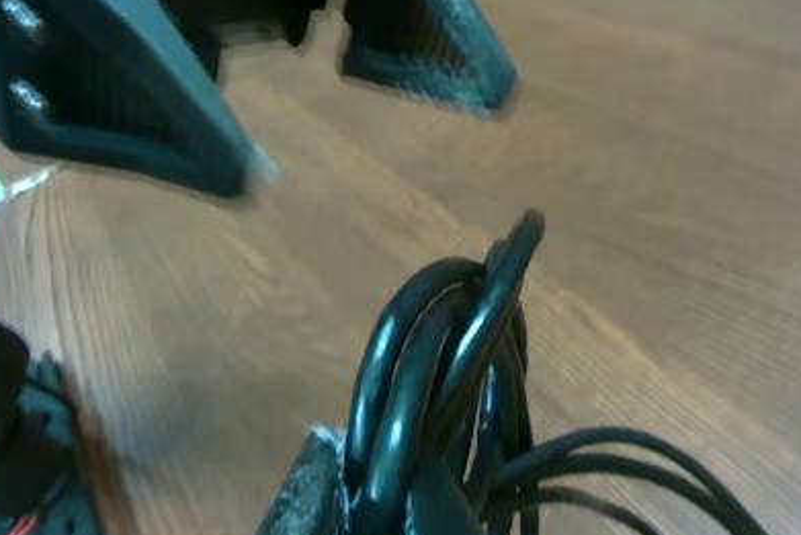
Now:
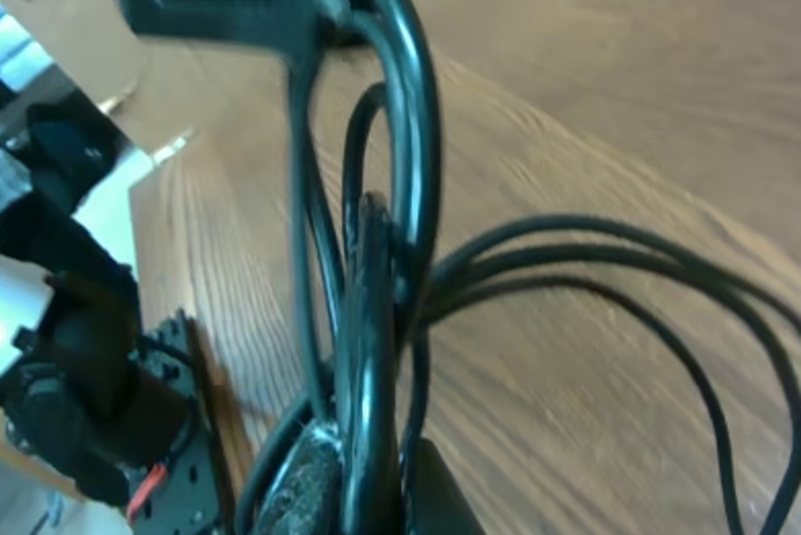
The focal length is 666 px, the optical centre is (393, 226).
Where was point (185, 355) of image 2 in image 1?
[56, 401]
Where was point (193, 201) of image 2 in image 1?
[59, 240]
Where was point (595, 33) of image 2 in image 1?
[480, 140]
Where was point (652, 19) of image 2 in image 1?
[529, 137]
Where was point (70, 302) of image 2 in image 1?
out of view
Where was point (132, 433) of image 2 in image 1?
[5, 480]
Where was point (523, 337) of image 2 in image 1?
hidden
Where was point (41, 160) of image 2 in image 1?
out of view
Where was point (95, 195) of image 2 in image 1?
out of view
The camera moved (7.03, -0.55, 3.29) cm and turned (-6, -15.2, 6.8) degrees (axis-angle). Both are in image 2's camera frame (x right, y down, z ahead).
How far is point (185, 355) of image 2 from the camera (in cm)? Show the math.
Match in image 1: (56, 401)
Lens distortion: small
With the camera's turn undone = (56, 401) rotated by (6, 15.2, -6.8) degrees = (276, 341)
Shift in x = 276 − 185 = 91 px
Pixels from centre = 276 − 393 = -117 px
Depth = (focal length × move right − pixels from centre × move ahead) ÷ shift = (666 × 7.03 − (-117) × 3.29) ÷ 91 = (4681.98 − (-384.93)) ÷ 91 = 5066.91 ÷ 91 = 55.7 cm
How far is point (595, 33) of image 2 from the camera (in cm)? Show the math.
Match in image 1: (480, 140)
Lens distortion: small
With the camera's turn undone = (480, 140) rotated by (6, 15.2, -6.8) degrees = (658, 37)
Shift in x = 658 − 595 = 63 px
Pixels from centre = 658 − 393 = 265 px
Depth = (focal length × move right − pixels from centre × move ahead) ÷ shift = (666 × 7.03 − 265 × 3.29) ÷ 63 = (4681.98 − 871.85) ÷ 63 = 3810.13 ÷ 63 = 60.5 cm
